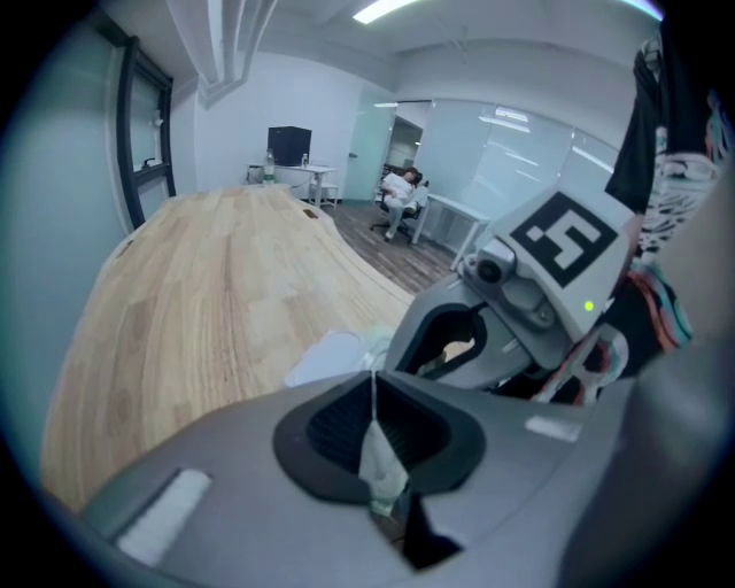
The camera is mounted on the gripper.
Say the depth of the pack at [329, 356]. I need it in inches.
7.0
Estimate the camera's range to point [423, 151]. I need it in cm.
265.5
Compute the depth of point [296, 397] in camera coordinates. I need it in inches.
2.7
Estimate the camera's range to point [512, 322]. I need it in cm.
9.4
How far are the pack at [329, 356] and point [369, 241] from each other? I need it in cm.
228.7
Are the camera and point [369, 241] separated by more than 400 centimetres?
no
